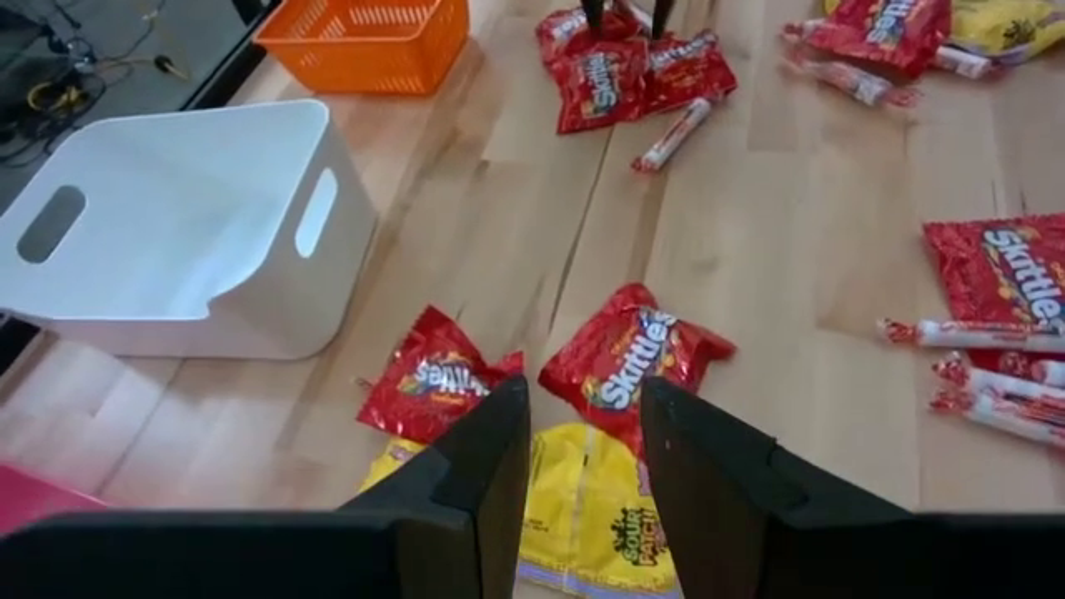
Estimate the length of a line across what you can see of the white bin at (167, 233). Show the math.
Physical size: about 15.4 cm
Opposite edges: (188, 112), (188, 356)
Size in pixels = 356 - 112 = 244 px
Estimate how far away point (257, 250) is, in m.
0.372
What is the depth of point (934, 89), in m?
0.333
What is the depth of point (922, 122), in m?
0.321
